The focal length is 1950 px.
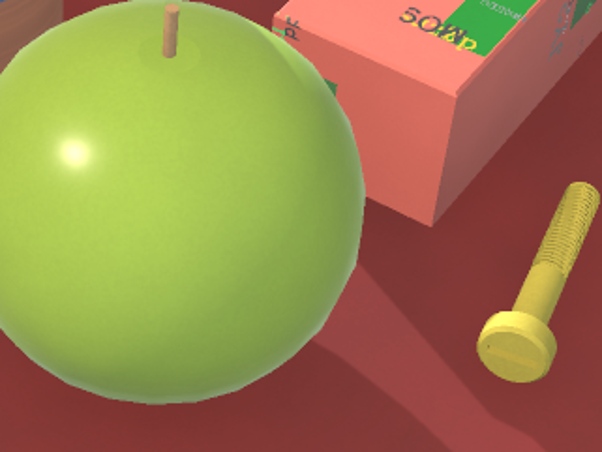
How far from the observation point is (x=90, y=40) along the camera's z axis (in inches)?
13.89

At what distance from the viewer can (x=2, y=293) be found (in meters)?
0.35

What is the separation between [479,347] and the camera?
0.39 meters

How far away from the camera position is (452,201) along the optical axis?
43.4 centimetres

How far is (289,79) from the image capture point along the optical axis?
0.35m

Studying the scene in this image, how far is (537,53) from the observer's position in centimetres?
44.2

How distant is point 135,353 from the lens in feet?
1.14

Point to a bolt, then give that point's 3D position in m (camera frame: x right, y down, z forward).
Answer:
[524,329], at (0.044, 0.020, 0.387)
